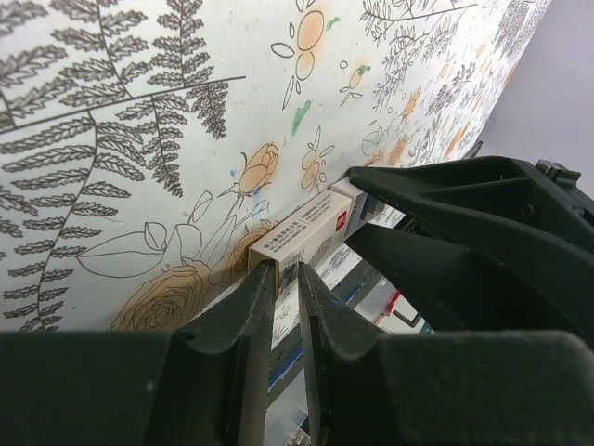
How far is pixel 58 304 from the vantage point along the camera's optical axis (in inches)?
3.20

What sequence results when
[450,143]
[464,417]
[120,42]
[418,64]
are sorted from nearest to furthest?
[464,417] < [120,42] < [418,64] < [450,143]

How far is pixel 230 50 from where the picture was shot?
3.32 inches

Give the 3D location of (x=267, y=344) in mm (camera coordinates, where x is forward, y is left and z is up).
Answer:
(115, 7, -37)

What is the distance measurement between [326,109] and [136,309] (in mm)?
95

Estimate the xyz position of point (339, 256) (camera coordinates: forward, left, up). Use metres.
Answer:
(0.261, -0.035, -0.022)

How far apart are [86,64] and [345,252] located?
0.228 meters

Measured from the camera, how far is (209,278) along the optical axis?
130 millimetres

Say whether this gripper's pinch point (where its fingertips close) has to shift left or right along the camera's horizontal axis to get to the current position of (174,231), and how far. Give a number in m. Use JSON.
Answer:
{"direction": "left", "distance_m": 0.031}

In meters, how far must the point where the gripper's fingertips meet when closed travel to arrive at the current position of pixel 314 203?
0.035

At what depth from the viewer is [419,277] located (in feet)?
0.587

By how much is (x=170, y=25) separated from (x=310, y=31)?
49 millimetres

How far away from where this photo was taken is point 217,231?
119mm

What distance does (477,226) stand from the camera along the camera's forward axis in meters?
0.145

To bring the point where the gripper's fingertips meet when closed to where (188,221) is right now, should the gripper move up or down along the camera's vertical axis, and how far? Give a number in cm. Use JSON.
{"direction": "up", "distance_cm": 1.9}

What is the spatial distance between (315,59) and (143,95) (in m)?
0.062

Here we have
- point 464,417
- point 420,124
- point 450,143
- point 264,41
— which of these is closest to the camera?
point 464,417

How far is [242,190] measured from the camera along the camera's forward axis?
0.389 feet

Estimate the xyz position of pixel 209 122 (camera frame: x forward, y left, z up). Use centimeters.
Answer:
(9.1, 2.0, 2.6)

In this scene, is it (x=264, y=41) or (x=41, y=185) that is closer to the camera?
(x=41, y=185)

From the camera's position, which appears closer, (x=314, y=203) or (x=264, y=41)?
(x=264, y=41)

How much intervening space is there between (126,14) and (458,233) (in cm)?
13.9

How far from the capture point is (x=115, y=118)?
0.230 ft

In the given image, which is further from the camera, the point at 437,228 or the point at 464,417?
the point at 437,228

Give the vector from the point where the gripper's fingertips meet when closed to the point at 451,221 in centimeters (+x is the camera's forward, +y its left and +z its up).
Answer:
(0.3, -6.9, 2.0)

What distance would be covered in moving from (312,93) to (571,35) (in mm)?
621

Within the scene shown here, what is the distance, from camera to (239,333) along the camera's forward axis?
7.7cm
